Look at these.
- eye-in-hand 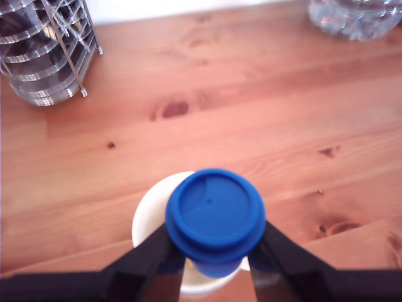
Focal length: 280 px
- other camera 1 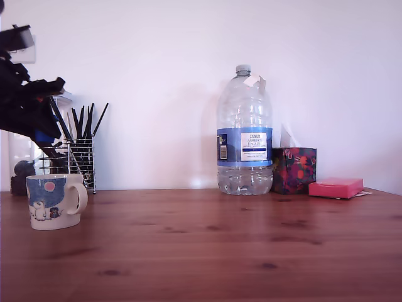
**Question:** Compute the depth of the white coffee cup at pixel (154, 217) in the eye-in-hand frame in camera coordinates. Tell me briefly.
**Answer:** I'd estimate 21.2 cm.

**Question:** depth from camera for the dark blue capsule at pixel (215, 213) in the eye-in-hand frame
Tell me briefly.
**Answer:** Depth: 9.5 cm.

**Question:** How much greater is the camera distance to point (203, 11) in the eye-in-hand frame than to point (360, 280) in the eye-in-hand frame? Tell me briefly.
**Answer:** Close to 45.4 cm.

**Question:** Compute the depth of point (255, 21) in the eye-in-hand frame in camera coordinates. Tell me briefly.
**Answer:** It's 49.2 cm away.

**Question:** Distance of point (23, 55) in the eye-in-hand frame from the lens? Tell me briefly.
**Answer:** I'd estimate 30.0 cm.

